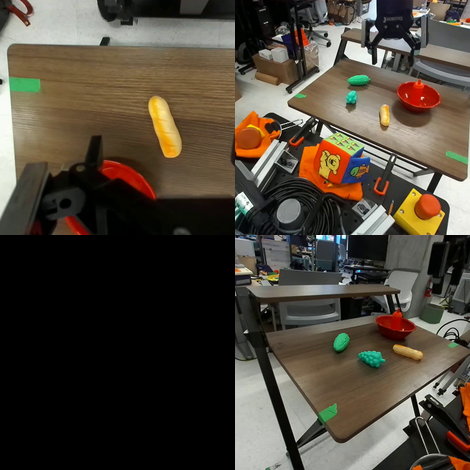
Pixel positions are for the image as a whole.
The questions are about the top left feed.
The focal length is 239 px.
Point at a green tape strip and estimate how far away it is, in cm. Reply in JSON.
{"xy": [24, 84], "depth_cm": 41.7}
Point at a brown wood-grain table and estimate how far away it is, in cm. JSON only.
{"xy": [73, 107], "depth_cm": 41.3}
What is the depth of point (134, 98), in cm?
38.8
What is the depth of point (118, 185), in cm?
9.4
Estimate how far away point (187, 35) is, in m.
0.94
